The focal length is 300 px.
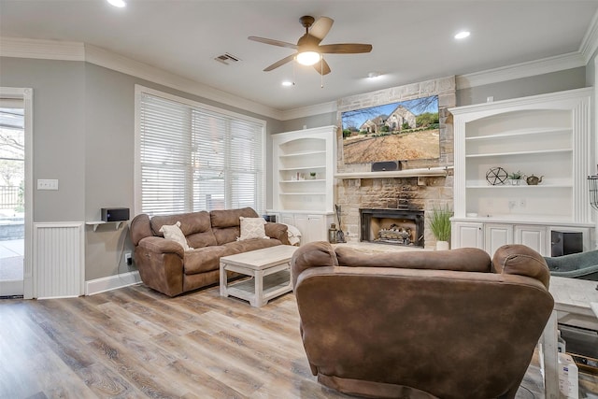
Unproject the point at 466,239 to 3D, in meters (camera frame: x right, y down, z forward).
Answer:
(2.38, 0.57, 4.23)

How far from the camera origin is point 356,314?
1.57 m

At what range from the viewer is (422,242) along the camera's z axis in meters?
5.08

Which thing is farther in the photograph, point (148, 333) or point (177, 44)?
point (177, 44)

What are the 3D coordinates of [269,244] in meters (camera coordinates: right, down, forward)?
(-0.46, 0.70, 4.68)

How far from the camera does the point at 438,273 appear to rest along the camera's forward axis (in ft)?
4.75

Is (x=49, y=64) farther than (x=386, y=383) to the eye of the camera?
Yes

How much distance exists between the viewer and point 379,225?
568 centimetres

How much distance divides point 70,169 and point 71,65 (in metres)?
1.25

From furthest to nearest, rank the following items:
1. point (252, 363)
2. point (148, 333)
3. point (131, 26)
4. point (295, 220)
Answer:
point (295, 220) → point (131, 26) → point (148, 333) → point (252, 363)

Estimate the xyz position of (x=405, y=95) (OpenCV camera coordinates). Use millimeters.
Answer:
(1795, -1740, 5012)

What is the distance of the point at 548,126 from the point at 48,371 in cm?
597

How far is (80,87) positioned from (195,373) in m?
3.58

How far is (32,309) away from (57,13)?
9.99 ft

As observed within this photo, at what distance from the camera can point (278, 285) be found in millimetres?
3889

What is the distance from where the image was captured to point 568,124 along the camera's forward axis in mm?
3998

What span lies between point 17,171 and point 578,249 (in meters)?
6.75

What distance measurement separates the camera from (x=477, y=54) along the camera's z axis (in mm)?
3902

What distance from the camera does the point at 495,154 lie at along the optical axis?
4.21 meters

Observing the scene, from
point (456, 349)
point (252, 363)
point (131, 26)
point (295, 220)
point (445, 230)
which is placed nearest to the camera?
point (456, 349)

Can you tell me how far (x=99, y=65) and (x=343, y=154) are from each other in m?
3.98

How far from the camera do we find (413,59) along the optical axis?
405 centimetres

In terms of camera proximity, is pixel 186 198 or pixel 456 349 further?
pixel 186 198
